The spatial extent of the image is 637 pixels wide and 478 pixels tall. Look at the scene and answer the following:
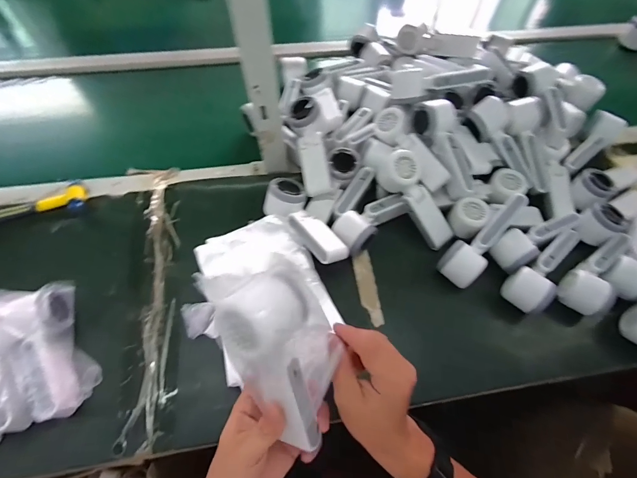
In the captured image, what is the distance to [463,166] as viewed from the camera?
54.4 centimetres

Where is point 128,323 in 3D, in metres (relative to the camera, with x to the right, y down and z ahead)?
(-0.270, 0.122, 0.503)

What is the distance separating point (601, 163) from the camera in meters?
0.63

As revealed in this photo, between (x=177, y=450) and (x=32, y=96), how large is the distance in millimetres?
2469

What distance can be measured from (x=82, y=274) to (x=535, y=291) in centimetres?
67.7

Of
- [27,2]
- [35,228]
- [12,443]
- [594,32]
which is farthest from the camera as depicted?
[27,2]

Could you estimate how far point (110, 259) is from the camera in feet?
1.83

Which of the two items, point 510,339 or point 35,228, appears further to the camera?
point 35,228

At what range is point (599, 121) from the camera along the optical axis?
0.61 metres

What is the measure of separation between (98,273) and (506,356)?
2.095 ft

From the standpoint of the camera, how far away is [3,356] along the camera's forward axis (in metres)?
0.43

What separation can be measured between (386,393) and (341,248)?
22.8 cm

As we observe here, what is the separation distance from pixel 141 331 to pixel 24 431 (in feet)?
0.56

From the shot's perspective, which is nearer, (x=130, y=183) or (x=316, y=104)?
(x=316, y=104)

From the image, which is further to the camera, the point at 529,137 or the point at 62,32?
the point at 62,32

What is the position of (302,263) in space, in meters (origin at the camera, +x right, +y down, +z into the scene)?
(-0.021, 0.035, 0.489)

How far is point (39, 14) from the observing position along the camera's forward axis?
1278mm

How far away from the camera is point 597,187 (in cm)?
53.8

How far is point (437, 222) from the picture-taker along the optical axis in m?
0.55

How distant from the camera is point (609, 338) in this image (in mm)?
501

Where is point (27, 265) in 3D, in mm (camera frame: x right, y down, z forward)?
(-438, 41, 546)

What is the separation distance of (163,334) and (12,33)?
1329mm

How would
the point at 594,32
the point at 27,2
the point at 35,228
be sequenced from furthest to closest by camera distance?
the point at 27,2 → the point at 594,32 → the point at 35,228
